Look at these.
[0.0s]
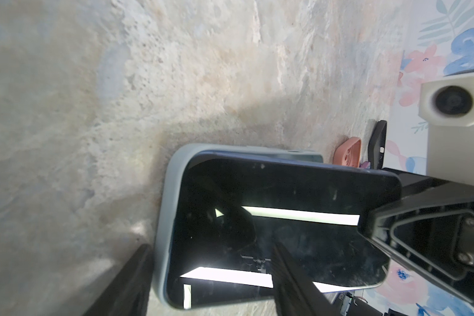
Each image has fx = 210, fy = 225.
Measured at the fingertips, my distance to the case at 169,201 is 29 millimetres.
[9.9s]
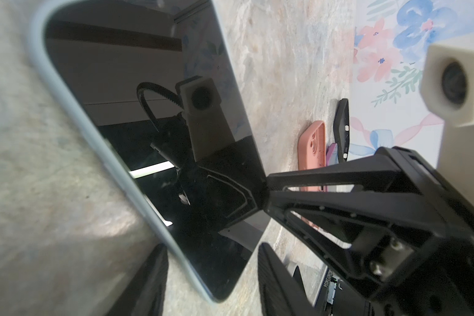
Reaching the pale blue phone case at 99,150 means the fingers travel 38 millimetres to the left, 50 millimetres up and 2 millimetres forward.
